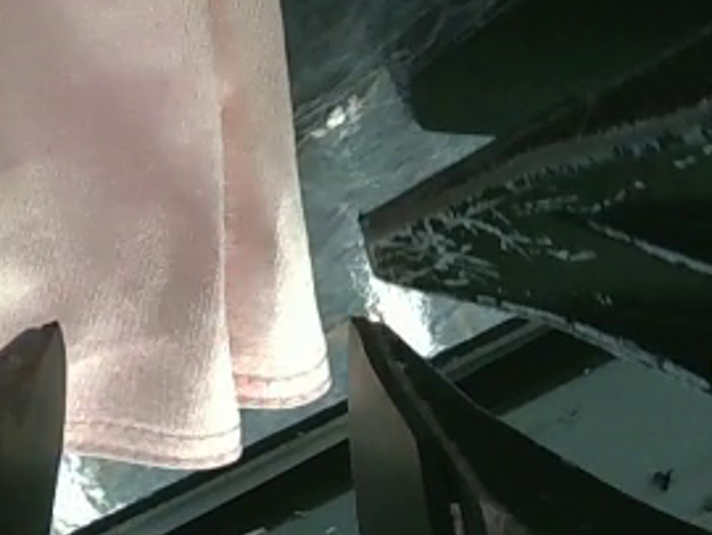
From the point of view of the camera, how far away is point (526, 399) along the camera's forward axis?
23.5 centimetres

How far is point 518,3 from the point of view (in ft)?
0.529

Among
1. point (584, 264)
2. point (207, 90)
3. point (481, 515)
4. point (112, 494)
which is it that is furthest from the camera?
point (112, 494)

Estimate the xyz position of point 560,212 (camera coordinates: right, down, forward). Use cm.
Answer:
(2.6, -0.7, 13.9)

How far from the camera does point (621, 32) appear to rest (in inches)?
6.30

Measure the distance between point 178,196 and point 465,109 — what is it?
5.2 cm

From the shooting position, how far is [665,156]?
123 mm

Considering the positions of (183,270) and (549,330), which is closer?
(183,270)

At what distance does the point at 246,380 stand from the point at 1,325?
1.72 inches

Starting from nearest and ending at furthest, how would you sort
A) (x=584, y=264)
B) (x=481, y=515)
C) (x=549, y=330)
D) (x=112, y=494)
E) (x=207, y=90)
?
(x=481, y=515) < (x=584, y=264) < (x=207, y=90) < (x=112, y=494) < (x=549, y=330)

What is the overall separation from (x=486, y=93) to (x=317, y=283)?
4.8cm

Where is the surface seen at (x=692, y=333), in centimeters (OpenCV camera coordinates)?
(4.5, 0.9, 14.7)

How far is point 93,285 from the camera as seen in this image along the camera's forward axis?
17.5 cm

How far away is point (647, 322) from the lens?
0.149 metres

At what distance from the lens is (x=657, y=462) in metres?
0.261

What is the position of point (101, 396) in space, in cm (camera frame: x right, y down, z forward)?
(-4.5, 2.3, 17.9)

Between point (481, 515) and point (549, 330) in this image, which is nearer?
point (481, 515)

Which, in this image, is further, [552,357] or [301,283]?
[552,357]

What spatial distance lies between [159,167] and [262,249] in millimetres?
23

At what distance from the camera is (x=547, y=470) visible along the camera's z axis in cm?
10.0

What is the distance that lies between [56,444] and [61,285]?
0.143 ft

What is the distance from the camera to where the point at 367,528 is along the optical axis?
0.138 m

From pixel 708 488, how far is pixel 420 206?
159mm
